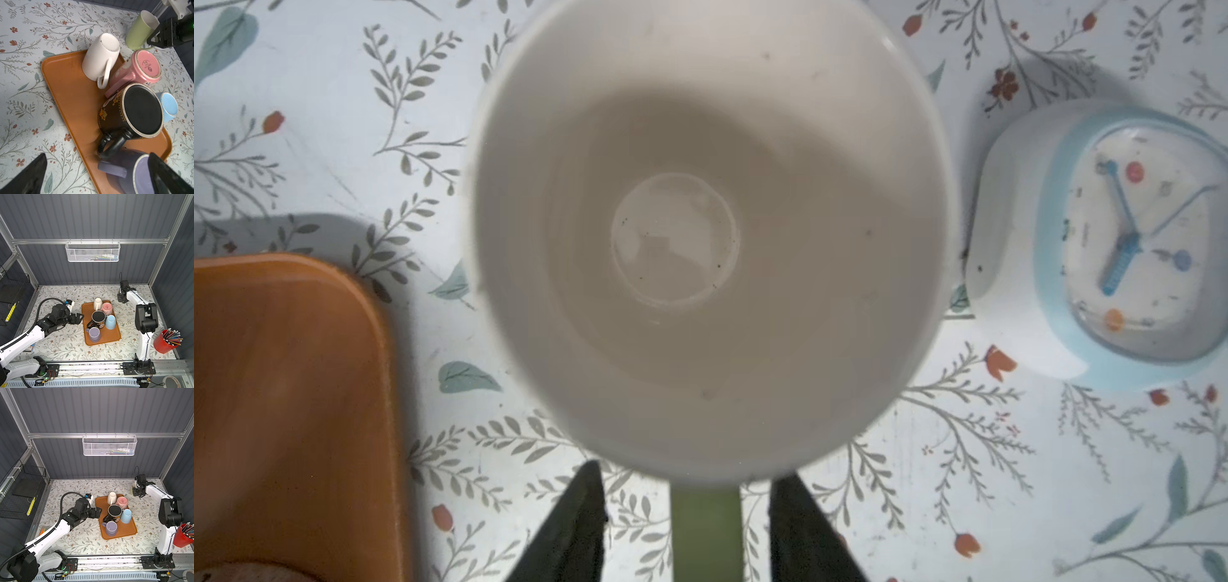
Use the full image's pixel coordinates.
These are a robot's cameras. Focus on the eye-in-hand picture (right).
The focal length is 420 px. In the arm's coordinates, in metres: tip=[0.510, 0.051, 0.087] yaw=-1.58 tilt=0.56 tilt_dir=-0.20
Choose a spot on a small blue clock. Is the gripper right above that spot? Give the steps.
Small blue clock: pixel (1125, 240)
Where the gripper would land: (683, 484)
Error right in the image ≈ 0.173 m
Error up in the image ≈ 0.056 m
Image right, in the arm's axes = (cos(yaw), sin(yaw)) = (cos(-1.58), sin(-1.58)) = (-0.009, -1.000)
Image up, in the arm's axes = (-sin(yaw), cos(yaw)) = (1.000, -0.009)
Move = error right × image right + error up × image up = 0.173 × (-0.009, -1.000) + 0.056 × (1.000, -0.009) = (0.054, -0.174) m
Goal = tip + move = (0.510, 0.051) + (0.054, -0.174) = (0.564, -0.123) m
Distance to move = √(0.054² + (-0.174)²) = 0.182 m
Lined up (within 0.02 m)? 0.182 ≥ 0.02, so no
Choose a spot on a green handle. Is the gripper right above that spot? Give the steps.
Green handle: pixel (707, 548)
Where the gripper would land: (683, 484)
Error right in the image ≈ 0.002 m
Error up in the image ≈ -0.003 m
Image right, in the arm's axes = (cos(yaw), sin(yaw)) = (cos(-1.58), sin(-1.58)) = (-0.009, -1.000)
Image up, in the arm's axes = (-sin(yaw), cos(yaw)) = (1.000, -0.009)
Move = error right × image right + error up × image up = 0.002 × (-0.009, -1.000) + (-0.003) × (1.000, -0.009) = (-0.003, -0.002) m
Goal = tip + move = (0.510, 0.051) + (-0.003, -0.002) = (0.507, 0.049) m
Distance to move = √((-0.003)² + (-0.002)²) = 0.004 m
Lined up (within 0.02 m)? 0.004 < 0.02, so yes
